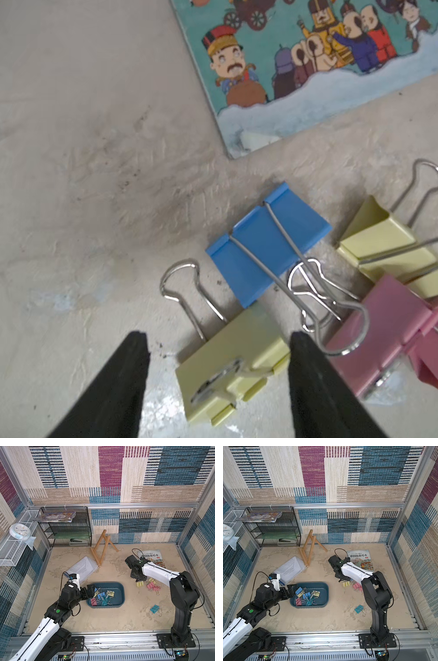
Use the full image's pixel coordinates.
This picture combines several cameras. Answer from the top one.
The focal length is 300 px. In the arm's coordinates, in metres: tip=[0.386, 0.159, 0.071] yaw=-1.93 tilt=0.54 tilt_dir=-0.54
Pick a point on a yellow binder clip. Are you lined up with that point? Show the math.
Yellow binder clip: pixel (232, 372)
Where the gripper would land: (208, 297)
Offset right in the image ≈ 0.009 m
Offset up in the image ≈ -0.024 m
Image right, in the arm's axes = (cos(yaw), sin(yaw)) = (cos(-1.93), sin(-1.93)) = (-0.352, -0.936)
Image up, in the arm's axes = (-sin(yaw), cos(yaw)) = (0.936, -0.352)
Move = offset right × image right + offset up × image up = 0.009 × (-0.352, -0.936) + (-0.024) × (0.936, -0.352) = (-0.026, 0.000) m
Target = tip + move = (0.386, 0.159) + (-0.026, 0.000) = (0.360, 0.159) m
Length of the move = √((-0.026)² + 0.000²) = 0.026 m
Lined up (within 0.02 m)? 0.026 ≥ 0.02, so no
